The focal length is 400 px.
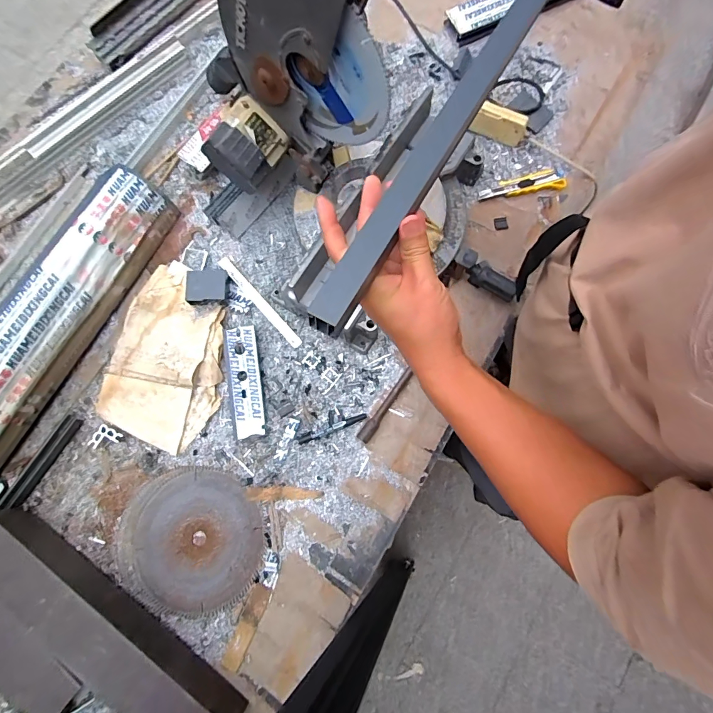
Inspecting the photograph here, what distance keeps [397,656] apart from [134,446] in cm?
100.7

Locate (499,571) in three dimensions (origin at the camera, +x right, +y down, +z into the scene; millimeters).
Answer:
(453, 681, 1269)

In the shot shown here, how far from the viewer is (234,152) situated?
643mm

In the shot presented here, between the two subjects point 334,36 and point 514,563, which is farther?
point 514,563

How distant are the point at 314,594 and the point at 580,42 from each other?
128.6 cm

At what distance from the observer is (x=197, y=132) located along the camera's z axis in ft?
2.717

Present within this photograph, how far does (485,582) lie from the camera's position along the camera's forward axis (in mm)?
1251

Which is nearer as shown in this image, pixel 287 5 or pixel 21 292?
pixel 287 5

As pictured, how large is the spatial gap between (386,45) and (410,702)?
1730 mm

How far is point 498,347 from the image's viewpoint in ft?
2.501

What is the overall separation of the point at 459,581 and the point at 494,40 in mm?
1345

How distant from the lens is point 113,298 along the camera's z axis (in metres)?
0.782

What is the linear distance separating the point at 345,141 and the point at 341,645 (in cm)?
73.7

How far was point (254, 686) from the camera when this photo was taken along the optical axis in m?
0.646

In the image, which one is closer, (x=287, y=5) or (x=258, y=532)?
(x=287, y=5)

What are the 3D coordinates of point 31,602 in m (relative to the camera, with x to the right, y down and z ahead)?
(-0.511, 0.386, 0.629)

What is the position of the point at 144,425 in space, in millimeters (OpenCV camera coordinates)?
(-407, 132, 768)

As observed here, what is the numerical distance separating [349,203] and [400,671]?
4.332 feet

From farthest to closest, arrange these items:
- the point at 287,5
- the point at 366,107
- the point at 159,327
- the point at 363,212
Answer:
1. the point at 159,327
2. the point at 366,107
3. the point at 287,5
4. the point at 363,212

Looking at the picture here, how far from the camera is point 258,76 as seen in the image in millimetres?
581

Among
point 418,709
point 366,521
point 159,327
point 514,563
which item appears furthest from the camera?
point 514,563

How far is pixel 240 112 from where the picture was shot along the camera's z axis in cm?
64.3

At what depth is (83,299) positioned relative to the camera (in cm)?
72.8
